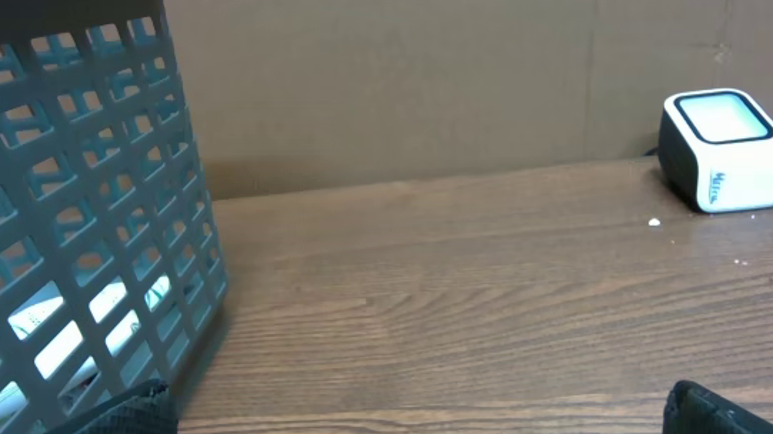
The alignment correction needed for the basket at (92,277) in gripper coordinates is 0.16m left and 0.04m down.
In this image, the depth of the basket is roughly 0.23m.
